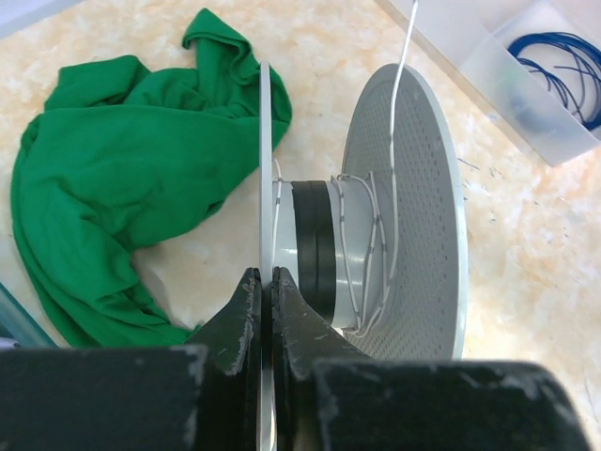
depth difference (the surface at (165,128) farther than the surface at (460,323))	18.5 cm
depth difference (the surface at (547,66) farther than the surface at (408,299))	30.3 cm
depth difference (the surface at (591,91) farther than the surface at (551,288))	6.6 cm
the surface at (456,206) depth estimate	14.4 cm
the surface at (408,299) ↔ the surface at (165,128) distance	24.4 cm
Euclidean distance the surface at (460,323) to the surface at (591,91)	46.5 cm
